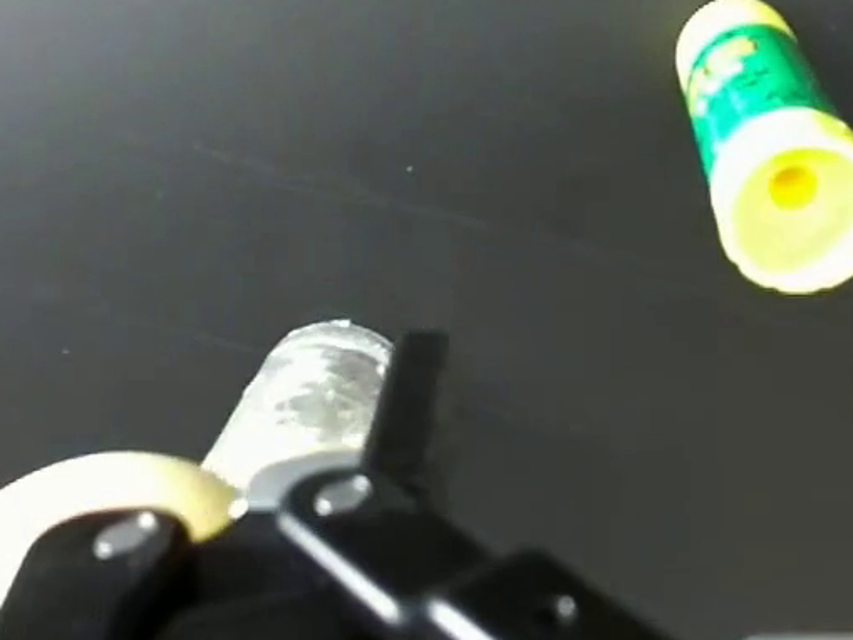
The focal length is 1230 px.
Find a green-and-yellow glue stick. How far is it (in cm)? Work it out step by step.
Position in the image: (798, 185)
Edge pixels: (703, 163), (845, 124)
Apparent span = sqrt((845 - 703)^2 + (163 - 124)^2) = 147 px
True span: about 2.7 cm
Depth = focal length * true span / apparent span = 1230 * 2.7 / 147 = 22.6 cm
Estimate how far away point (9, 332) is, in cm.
36.2
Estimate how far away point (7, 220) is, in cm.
34.7
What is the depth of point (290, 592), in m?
0.110
